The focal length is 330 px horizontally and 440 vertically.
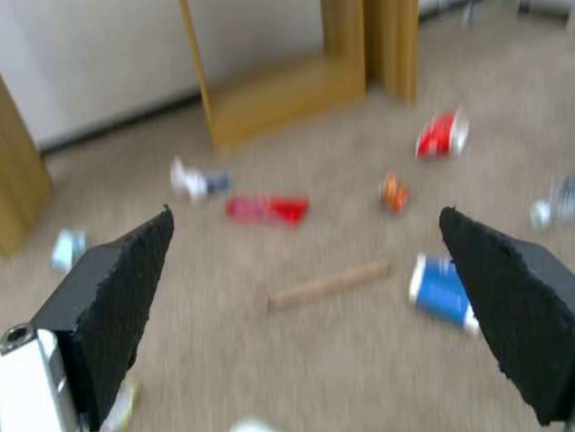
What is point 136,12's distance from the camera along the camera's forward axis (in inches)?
53.50

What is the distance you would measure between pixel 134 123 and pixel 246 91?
0.606 m

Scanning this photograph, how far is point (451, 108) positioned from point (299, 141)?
495mm

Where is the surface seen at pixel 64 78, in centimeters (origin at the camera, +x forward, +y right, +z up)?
(137.1, -95.3, 44.0)

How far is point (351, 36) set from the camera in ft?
3.920

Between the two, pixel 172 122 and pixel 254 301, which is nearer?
pixel 254 301

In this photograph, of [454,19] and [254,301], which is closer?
[254,301]

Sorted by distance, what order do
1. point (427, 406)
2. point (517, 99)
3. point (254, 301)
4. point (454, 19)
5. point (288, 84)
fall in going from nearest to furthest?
point (427, 406), point (254, 301), point (517, 99), point (288, 84), point (454, 19)

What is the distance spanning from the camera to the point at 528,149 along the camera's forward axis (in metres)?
0.843

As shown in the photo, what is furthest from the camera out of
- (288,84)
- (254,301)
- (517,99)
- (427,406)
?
(288,84)

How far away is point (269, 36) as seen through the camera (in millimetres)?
1525

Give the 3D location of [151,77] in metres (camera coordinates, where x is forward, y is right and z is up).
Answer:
(1.458, -0.612, 0.468)

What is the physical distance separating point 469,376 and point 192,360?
1.559 feet

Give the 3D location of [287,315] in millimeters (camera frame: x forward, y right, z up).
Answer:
(638, 1, -147)

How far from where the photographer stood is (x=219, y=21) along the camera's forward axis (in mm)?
1446

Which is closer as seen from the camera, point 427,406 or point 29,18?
point 427,406

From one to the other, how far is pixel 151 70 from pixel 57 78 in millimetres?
385

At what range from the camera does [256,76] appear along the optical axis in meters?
1.363

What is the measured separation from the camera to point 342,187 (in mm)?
881

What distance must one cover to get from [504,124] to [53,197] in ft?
4.950

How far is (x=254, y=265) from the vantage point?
74.8 cm

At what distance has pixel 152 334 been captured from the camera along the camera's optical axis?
0.669m

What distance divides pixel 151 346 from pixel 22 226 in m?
0.708
